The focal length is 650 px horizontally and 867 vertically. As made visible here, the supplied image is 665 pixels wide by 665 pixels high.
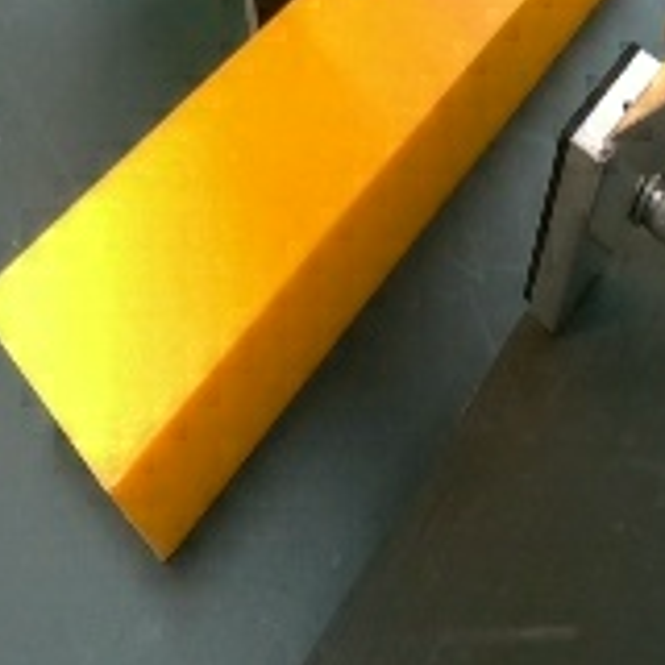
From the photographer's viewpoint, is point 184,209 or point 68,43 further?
point 68,43

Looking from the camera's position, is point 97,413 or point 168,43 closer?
point 97,413

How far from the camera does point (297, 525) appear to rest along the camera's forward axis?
0.448ft

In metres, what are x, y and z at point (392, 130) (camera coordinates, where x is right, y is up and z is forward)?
(0.012, 0.030, 0.127)

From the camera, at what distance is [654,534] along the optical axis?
8.8cm

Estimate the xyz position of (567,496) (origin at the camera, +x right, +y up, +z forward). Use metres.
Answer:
(0.037, -0.020, 0.102)

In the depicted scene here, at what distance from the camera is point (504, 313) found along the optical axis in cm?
15.3

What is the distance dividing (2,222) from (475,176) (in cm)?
12.0

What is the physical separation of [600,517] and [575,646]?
1.6 centimetres

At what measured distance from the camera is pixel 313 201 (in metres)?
0.122

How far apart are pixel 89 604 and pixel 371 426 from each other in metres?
0.062

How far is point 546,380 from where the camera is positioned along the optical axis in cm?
12.3

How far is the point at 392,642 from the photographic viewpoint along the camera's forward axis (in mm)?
107

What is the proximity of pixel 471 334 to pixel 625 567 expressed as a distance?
68 mm

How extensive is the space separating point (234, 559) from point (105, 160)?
0.282ft

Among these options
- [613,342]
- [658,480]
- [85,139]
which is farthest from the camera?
[85,139]

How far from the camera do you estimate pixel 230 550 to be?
0.443 feet

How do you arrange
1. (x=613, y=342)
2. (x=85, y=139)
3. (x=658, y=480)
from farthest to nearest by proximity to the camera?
(x=85, y=139)
(x=613, y=342)
(x=658, y=480)

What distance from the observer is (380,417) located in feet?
0.474

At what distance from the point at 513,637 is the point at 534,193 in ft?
0.322

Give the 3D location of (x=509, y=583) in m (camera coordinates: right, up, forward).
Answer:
(0.027, -0.029, 0.099)

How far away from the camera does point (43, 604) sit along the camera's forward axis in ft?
0.433

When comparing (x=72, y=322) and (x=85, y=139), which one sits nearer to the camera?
(x=72, y=322)
